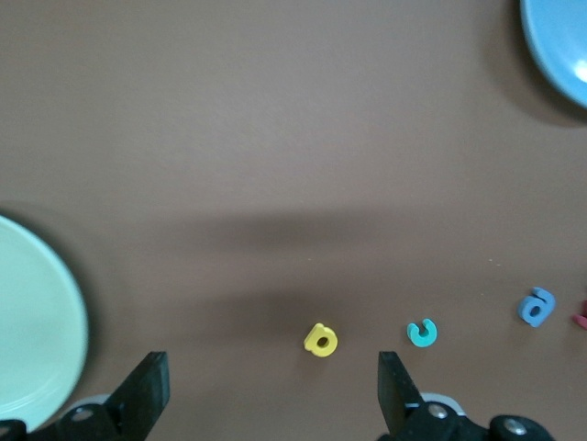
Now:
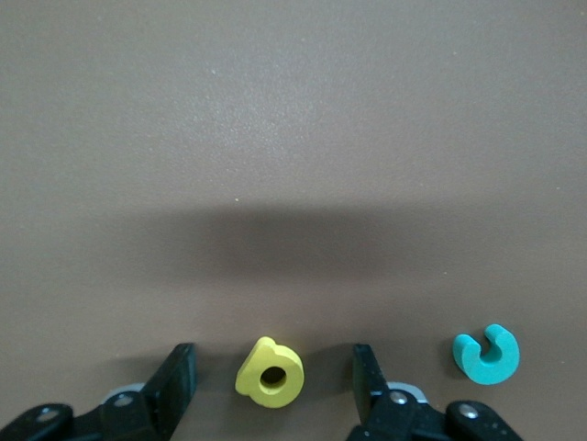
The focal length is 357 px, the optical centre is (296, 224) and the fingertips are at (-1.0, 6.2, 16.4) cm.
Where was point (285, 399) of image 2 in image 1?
[328, 352]
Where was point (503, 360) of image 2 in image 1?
[429, 335]
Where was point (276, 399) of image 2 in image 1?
[324, 352]
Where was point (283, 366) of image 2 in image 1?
[327, 336]
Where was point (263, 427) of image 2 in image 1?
[317, 365]
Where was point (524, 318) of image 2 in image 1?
[441, 314]
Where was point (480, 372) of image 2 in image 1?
[418, 341]
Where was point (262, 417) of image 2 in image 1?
[315, 361]
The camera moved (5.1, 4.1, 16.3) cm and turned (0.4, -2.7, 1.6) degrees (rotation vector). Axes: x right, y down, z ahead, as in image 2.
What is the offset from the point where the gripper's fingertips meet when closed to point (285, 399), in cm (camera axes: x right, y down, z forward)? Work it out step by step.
Match in image 1: (328, 352)
Lens distortion: small
Without the rotation = (328, 352) rotated by (-0.4, 2.7, -1.6) degrees = (349, 354)
Parallax in x = 349 - 285 = 64 px
Pixels from centre = 349 - 296 = 53 px
Depth = (focal length * move right - pixels from centre * move ahead) / parallax = (357 * 5.1 - 53 * 16.3) / 64 = (1820.7 - 863.9) / 64 = 956.8 / 64 = 14.9 cm
Right of the camera = (x - centre x) * depth / focal length = (285 - 296) * 14.9 / 357 = -0.5 cm
Down from the camera = (y - centre y) * depth / focal length = (399 - 224) * 14.9 / 357 = 7.3 cm
From the fingertips = (right, down, depth) - fingertips = (-0.5, 7.3, 14.9) - (-1.0, 6.2, 16.4) = (0.5, 1.1, -1.5) cm
Between the fingers? yes
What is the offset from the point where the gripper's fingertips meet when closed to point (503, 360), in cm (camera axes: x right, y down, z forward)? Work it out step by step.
Match in image 1: (429, 335)
Lens distortion: small
Without the rotation = (429, 335) rotated by (-0.4, 2.7, -1.6) degrees = (452, 336)
Parallax in x = 452 - 503 = -51 px
Pixels from centre = 452 - 296 = 156 px
Depth = (focal length * move right - pixels from centre * move ahead) / parallax = (357 * 5.1 - 156 * 16.3) / (-51) = (1820.7 - 2542.8) / (-51) = -722.1 / (-51) = 14.2 cm
Right of the camera = (x - centre x) * depth / focal length = (503 - 296) * 14.2 / 357 = 8.2 cm
Down from the camera = (y - centre y) * depth / focal length = (360 - 224) * 14.2 / 357 = 5.4 cm
From the fingertips = (right, down, depth) - fingertips = (8.2, 5.4, 14.2) - (-1.0, 6.2, 16.4) = (9.2, -0.8, -2.2) cm
Between the fingers? no
